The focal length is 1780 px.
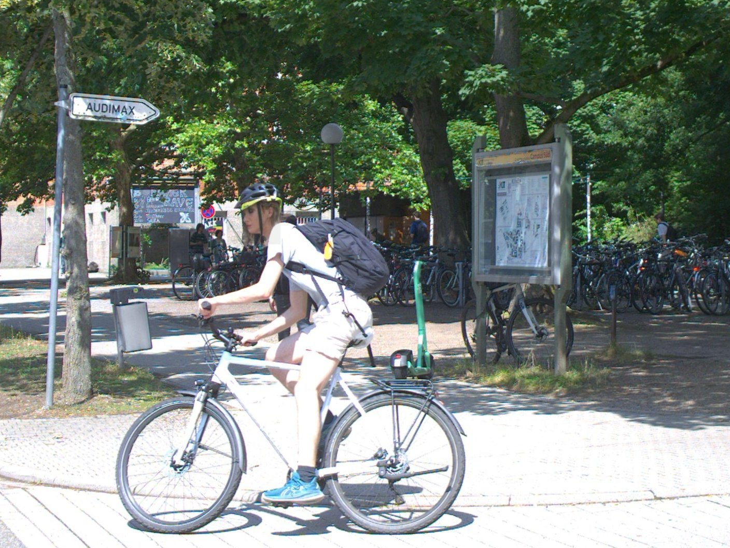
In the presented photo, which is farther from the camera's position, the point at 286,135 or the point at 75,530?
the point at 286,135

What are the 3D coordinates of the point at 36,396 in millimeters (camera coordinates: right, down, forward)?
(-2948, 1094, 15868)

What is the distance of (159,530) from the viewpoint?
30.4 ft

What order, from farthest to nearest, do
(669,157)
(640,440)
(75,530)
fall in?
(669,157)
(640,440)
(75,530)

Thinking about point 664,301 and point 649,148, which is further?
point 649,148

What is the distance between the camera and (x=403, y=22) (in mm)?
23226

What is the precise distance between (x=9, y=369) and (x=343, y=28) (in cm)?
710

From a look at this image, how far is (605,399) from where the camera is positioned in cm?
1477

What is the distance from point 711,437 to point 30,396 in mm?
6725

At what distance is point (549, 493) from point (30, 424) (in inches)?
206

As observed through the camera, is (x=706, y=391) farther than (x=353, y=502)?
Yes

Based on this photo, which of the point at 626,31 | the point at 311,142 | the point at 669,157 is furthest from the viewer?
the point at 311,142

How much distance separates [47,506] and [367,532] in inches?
86.2

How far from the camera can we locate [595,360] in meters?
18.4

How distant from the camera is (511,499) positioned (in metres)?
9.80

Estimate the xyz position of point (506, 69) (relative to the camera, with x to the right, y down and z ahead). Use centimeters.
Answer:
(183, -263, 2301)

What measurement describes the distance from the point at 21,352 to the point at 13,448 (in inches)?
345

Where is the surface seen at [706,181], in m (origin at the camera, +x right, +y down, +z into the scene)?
(10.19, -2.74, 53.28)

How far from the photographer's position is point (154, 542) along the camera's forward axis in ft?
29.5

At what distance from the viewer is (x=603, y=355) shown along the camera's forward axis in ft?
61.6

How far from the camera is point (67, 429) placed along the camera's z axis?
1367 centimetres

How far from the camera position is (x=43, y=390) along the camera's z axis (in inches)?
648

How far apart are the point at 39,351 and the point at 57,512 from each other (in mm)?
12105
